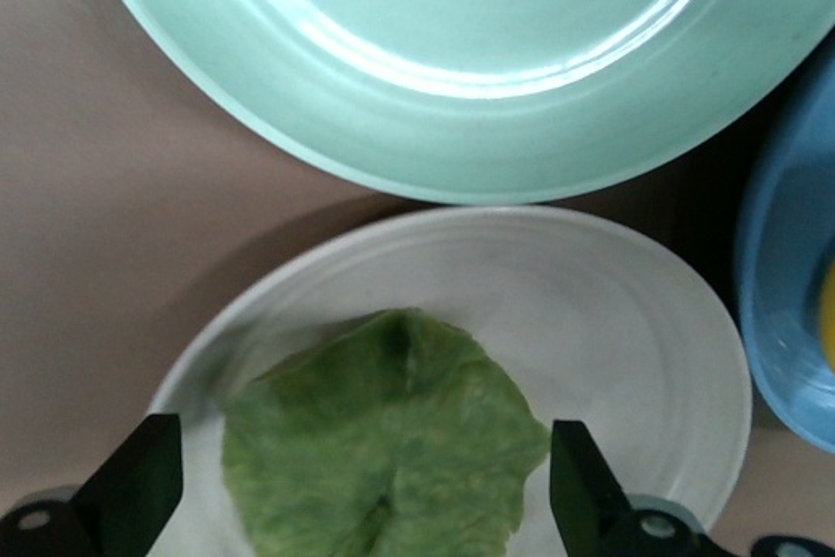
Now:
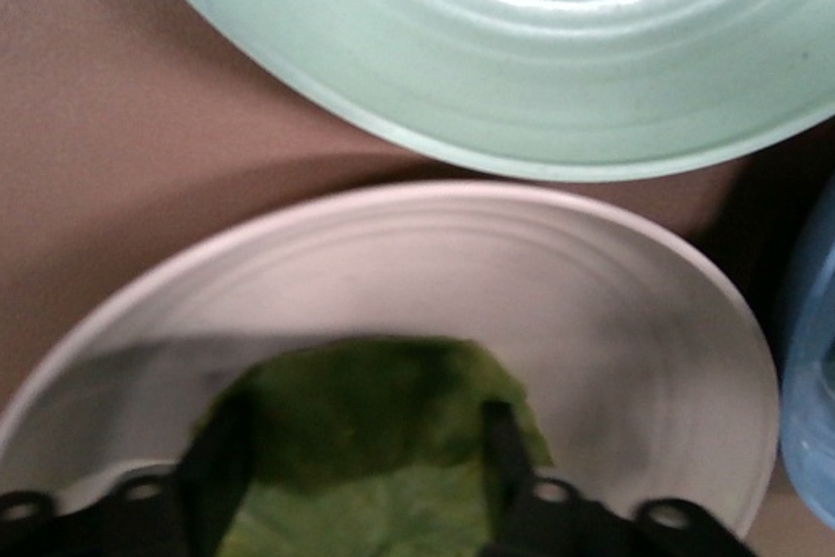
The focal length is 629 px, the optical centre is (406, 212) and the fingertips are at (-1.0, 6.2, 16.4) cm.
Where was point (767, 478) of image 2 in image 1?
[750, 416]
